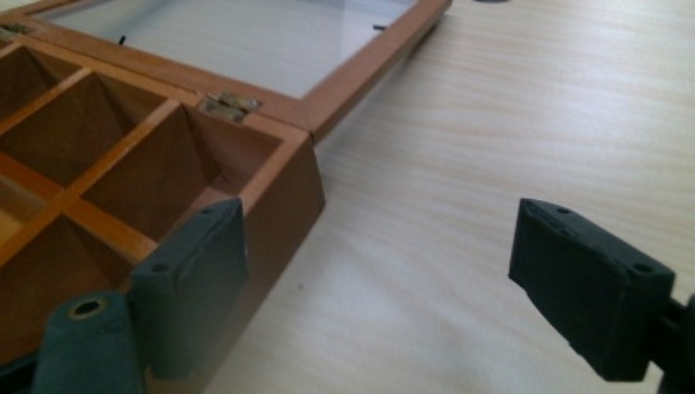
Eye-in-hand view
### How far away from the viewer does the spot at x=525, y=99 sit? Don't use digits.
twenty-one centimetres

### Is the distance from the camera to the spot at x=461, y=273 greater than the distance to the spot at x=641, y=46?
no

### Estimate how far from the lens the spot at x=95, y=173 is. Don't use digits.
fourteen centimetres

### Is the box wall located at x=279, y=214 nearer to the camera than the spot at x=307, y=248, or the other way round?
the box wall located at x=279, y=214

